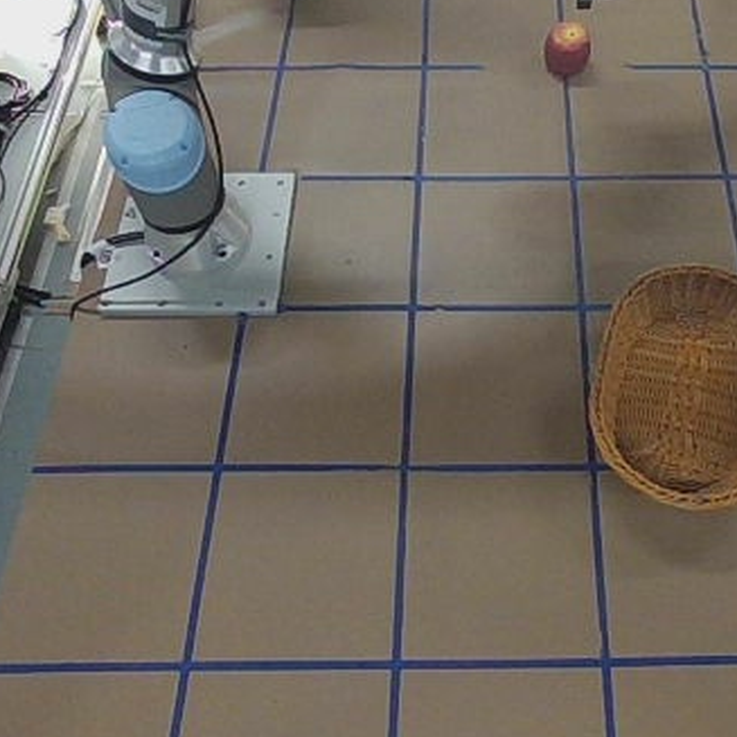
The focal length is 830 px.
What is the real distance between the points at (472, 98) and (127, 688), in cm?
99.5
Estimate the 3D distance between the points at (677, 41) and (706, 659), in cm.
102.3
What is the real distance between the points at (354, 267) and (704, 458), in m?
0.56
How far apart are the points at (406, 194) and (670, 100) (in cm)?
47.3
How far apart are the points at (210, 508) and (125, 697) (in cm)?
22.6
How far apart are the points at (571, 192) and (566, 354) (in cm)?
28.9
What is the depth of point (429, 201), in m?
1.27
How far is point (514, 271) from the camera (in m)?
1.22
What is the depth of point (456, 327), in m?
1.16
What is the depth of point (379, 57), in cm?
143.7
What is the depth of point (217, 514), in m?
1.03
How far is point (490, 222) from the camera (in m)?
1.26
